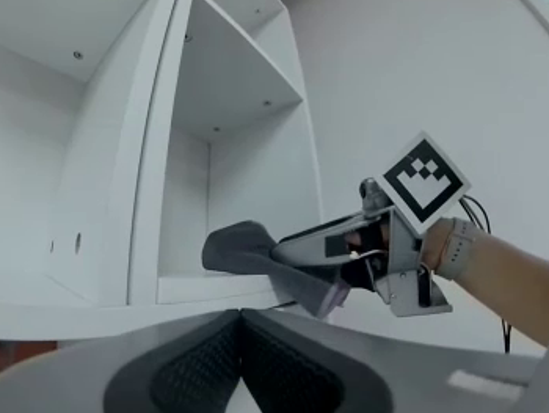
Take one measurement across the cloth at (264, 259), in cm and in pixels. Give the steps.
Actual span ≈ 16.4 cm
Endpoints: (210, 235), (346, 296)
Apparent span = sqrt((346 - 210)^2 + (296 - 235)^2) = 149 px
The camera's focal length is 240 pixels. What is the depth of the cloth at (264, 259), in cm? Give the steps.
Depth = focal length * actual span / apparent span = 240 * 16.4 / 149 = 26.4 cm
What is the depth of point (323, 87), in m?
0.808
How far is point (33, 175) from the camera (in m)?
0.259
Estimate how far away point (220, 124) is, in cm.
47.6
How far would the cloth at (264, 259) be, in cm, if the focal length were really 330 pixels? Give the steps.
Depth = focal length * actual span / apparent span = 330 * 16.4 / 149 = 36.3 cm
